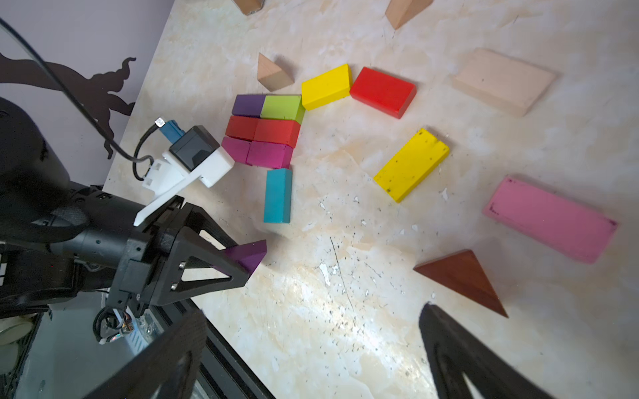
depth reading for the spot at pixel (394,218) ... 8.6 inches.
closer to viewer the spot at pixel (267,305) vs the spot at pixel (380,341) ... The spot at pixel (380,341).
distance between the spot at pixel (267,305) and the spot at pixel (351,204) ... 5.9 inches.
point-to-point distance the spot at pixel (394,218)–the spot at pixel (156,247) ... 8.5 inches.
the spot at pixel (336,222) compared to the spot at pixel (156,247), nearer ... The spot at pixel (156,247).
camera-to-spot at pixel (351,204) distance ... 9.6 inches.
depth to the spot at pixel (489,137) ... 7.7 inches.
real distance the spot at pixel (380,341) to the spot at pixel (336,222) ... 4.4 inches.
